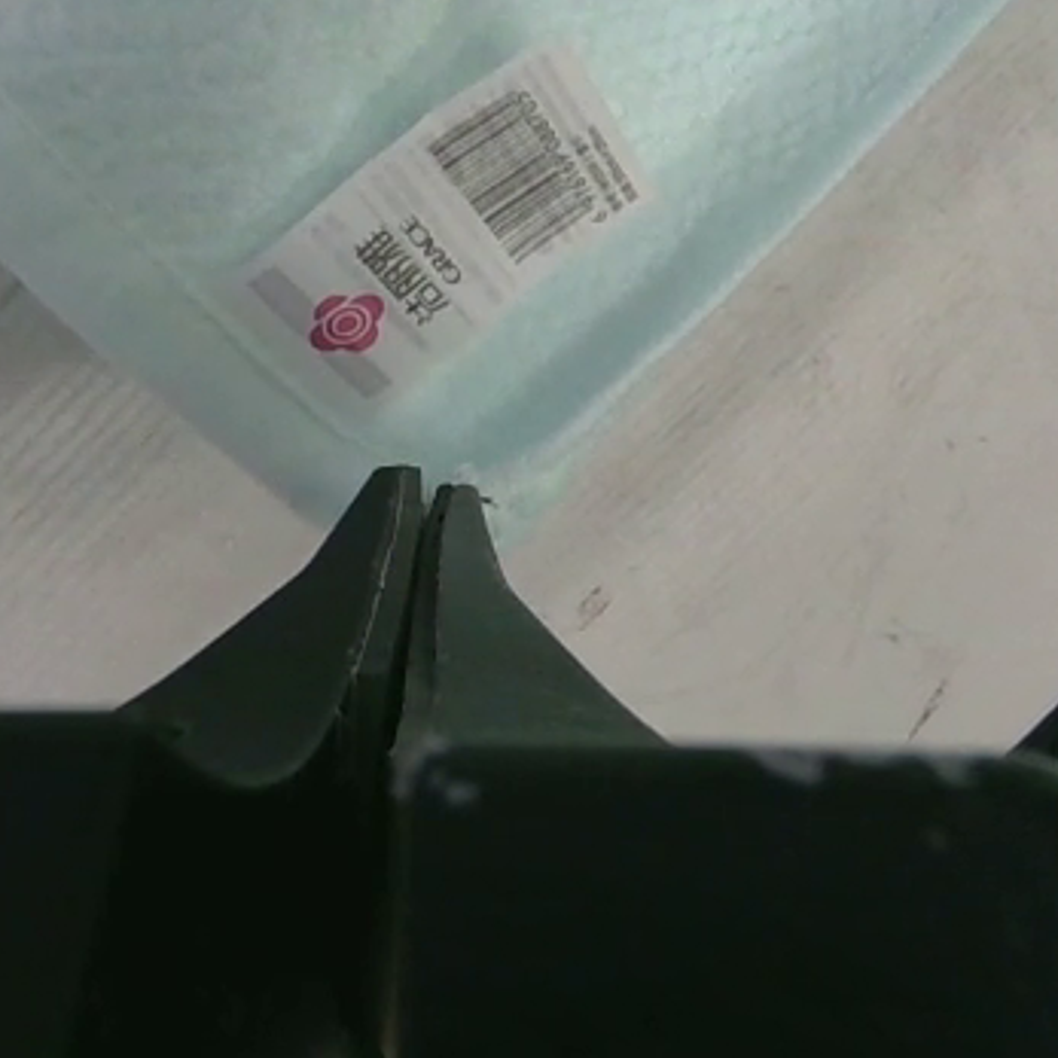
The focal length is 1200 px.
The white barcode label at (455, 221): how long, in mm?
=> Roughly 54 millimetres.
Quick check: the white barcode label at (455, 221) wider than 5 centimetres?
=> no
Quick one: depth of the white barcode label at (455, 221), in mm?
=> About 164 millimetres.
